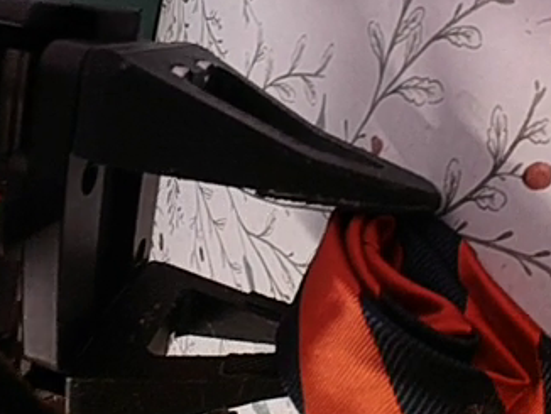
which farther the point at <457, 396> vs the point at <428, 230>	The point at <428, 230>.
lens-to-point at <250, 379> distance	127 mm.
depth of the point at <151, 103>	102 mm.
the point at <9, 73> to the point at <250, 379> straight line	83 mm.
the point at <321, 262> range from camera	123 mm.
